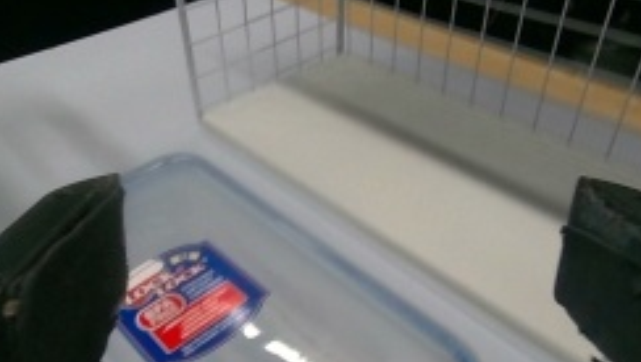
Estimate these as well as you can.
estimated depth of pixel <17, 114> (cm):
46.1
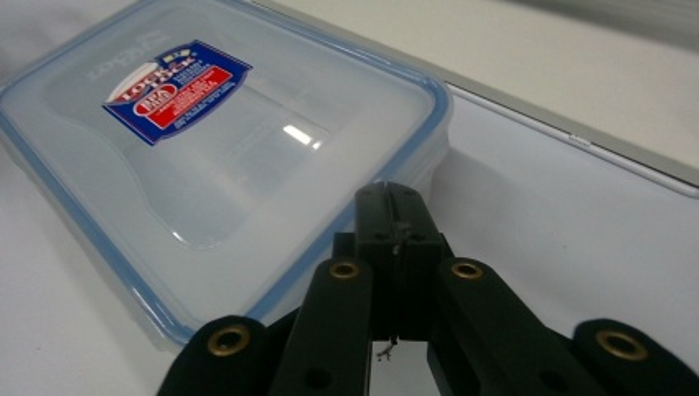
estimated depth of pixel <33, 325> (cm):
17.5
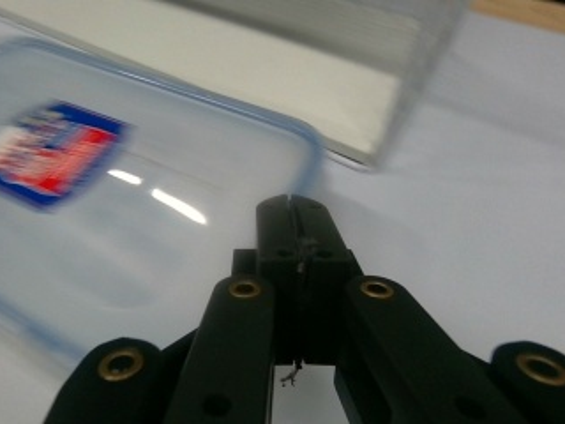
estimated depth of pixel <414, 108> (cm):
26.6
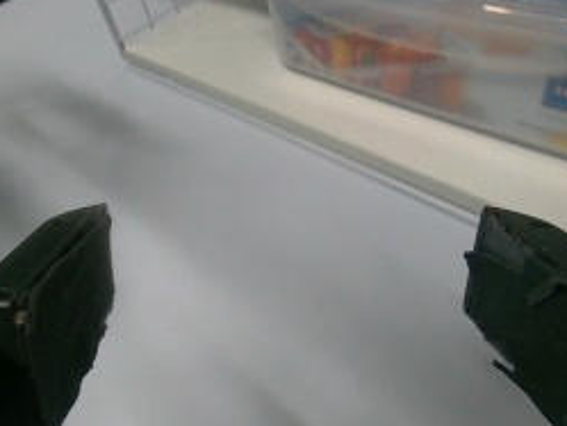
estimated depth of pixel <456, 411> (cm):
15.8
